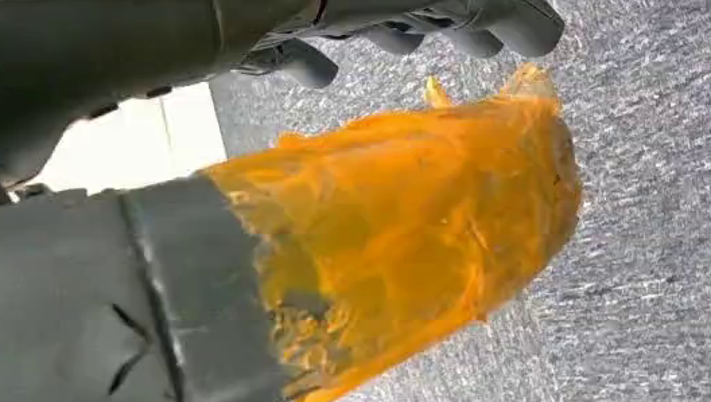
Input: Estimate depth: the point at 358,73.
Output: Approximately 0.854 m.
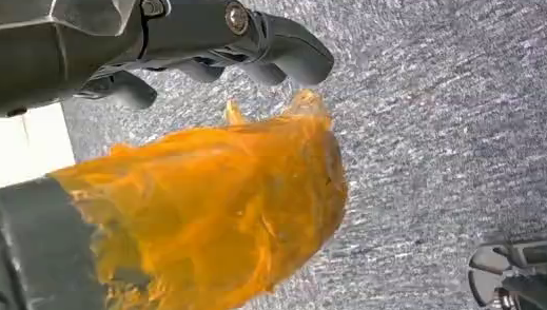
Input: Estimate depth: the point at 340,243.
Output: Approximately 0.661 m.
